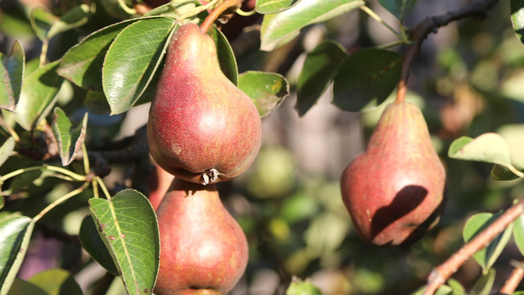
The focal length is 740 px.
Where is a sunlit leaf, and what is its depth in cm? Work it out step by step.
Location: (38, 95)
Edges: (22, 126), (57, 60)
Span in the image = √((57 − 22)² + (126 − 60)²) = 75 px
Physical span ≈ 5.4 cm
Distance from the camera = focal length × physical span ÷ span in the image = 740 × 5.4 ÷ 75 = 53.3 cm
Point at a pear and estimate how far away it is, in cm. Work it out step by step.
Location: (201, 114)
Edges: (180, 26), (215, 182)
Span in the image = √((215 − 180)² + (182 − 26)²) = 160 px
Physical span ≈ 9.3 cm
Distance from the camera = focal length × physical span ÷ span in the image = 740 × 9.3 ÷ 160 = 43.0 cm
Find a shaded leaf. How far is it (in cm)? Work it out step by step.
Location: (133, 60)
Edges: (111, 114), (158, 17)
Span in the image = √((158 − 111)² + (114 − 17)²) = 108 px
Physical span ≈ 6.5 cm
Distance from the camera = focal length × physical span ÷ span in the image = 740 × 6.5 ÷ 108 = 44.5 cm
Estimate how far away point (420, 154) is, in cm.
50.3
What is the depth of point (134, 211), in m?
0.452
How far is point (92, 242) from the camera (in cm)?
47.9
